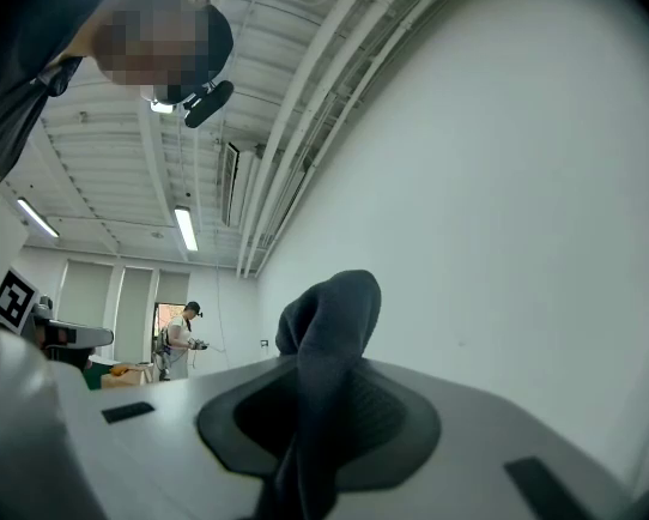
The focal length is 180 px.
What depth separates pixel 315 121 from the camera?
1202 mm

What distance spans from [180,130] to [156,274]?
125.71 inches

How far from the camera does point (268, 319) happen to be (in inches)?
102.99

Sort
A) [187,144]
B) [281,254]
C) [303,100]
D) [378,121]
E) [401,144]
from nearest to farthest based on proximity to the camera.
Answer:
[401,144] < [378,121] < [303,100] < [187,144] < [281,254]

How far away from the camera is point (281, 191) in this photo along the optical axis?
1.814 meters

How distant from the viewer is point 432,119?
0.597m

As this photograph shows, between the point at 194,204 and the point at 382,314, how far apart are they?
8.490 ft

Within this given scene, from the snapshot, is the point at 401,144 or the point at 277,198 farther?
the point at 277,198

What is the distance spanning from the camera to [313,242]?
150.1 cm

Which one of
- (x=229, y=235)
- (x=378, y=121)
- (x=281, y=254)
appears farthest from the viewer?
(x=229, y=235)

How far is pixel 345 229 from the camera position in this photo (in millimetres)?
1106

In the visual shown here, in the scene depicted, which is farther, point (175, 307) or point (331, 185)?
point (175, 307)

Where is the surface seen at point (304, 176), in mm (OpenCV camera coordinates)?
(-187, -798, 1643)

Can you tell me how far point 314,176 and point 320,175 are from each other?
14.4cm

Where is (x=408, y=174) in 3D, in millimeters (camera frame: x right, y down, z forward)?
(367, -376, 711)

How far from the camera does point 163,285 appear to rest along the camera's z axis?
9.794 ft

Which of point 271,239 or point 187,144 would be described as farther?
point 271,239

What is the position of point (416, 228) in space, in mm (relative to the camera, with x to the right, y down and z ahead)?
(360, -127, 664)

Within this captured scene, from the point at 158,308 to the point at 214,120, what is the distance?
142.68 inches

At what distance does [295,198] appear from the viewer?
5.929 ft

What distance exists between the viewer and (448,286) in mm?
523

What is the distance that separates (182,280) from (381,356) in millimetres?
4067

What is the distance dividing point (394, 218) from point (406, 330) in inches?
18.69
